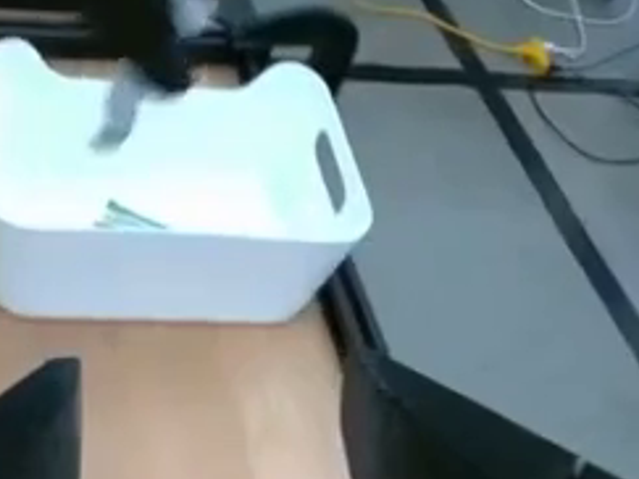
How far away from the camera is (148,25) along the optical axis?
256 mm

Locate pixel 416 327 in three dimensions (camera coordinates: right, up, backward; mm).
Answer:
(187, -181, -1832)

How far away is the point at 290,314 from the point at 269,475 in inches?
3.70

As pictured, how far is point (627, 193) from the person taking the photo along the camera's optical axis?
2.447 metres

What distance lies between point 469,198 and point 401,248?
0.304 m

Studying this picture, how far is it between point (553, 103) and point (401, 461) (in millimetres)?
2685

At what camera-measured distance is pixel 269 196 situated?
1.738 feet

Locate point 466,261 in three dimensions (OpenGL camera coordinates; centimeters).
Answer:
(31.5, -5.0, -203.4)

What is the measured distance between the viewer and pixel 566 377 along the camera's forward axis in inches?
74.13

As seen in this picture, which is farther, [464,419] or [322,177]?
[322,177]

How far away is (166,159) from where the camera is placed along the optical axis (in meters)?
0.519

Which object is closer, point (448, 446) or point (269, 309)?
point (448, 446)

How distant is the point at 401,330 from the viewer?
71.49 inches

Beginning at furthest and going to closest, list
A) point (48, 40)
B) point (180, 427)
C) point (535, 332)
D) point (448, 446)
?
point (535, 332) > point (48, 40) > point (180, 427) > point (448, 446)

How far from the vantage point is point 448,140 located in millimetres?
2363

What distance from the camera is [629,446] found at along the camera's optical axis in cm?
181.0

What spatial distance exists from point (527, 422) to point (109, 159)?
1412mm

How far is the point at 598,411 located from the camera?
6.044 ft

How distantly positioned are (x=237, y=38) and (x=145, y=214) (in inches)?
6.87

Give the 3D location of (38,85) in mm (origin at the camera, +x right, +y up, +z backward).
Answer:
(-157, 87, -457)

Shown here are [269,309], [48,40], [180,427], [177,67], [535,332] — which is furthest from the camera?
[535,332]

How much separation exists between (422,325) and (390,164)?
1.681 ft

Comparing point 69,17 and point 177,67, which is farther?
point 69,17
